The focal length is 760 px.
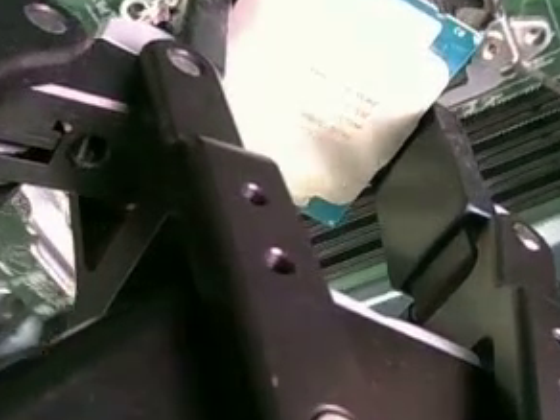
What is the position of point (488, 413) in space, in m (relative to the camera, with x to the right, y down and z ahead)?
(0.024, 0.024, 0.092)

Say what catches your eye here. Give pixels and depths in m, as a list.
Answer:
- cpu (332,77): 0.146 m

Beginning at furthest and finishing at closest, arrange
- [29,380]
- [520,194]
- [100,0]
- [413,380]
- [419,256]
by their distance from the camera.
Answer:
[520,194] > [100,0] > [419,256] > [413,380] > [29,380]

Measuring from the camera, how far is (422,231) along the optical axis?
14.1 centimetres

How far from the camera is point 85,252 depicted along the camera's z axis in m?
0.110

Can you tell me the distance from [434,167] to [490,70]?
79 millimetres

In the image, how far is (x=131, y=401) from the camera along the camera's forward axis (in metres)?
0.070

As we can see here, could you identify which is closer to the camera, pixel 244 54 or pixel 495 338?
pixel 495 338

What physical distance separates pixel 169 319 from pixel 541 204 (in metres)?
0.186

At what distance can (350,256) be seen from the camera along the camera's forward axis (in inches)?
10.04

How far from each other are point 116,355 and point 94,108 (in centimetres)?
4.3

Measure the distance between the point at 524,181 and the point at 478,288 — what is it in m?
0.128

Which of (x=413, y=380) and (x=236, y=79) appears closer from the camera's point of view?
(x=413, y=380)

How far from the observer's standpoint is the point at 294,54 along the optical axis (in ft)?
0.468

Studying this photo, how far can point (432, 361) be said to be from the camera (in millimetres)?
95

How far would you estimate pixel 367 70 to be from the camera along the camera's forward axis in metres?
0.145

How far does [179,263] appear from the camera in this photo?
3.59 inches

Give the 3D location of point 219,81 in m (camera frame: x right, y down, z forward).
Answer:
(-0.009, -0.019, 0.113)
